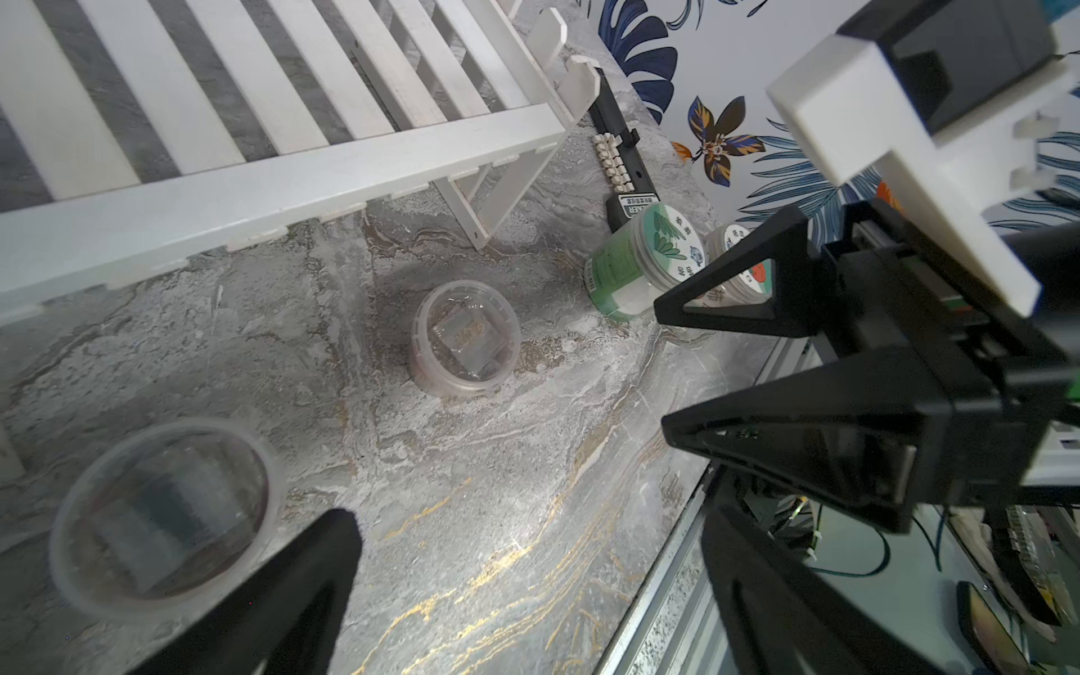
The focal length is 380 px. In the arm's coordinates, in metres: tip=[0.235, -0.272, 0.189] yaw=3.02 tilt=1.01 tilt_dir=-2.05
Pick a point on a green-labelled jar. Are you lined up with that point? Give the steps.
Green-labelled jar: pixel (637, 262)
Where the gripper would land, going straight down: (393, 519)
Error right in the image ≈ 0.165 m
Error up in the image ≈ 0.187 m
Image right, in the arm's axes = (cos(yaw), sin(yaw)) = (cos(3.02), sin(3.02)) = (-0.993, 0.121)
Image up, in the arm's axes = (-sin(yaw), cos(yaw)) = (-0.121, -0.993)
Move = error right × image right + error up × image up = 0.165 × (-0.993, 0.121) + 0.187 × (-0.121, -0.993) = (-0.186, -0.166) m
New position = tip + move = (0.235, -0.272) + (-0.186, -0.166) = (0.049, -0.438) m
Length of the move = √((-0.186)² + (-0.166)²) = 0.249 m
Lined up (within 0.02 m)? 0.249 ≥ 0.02, so no
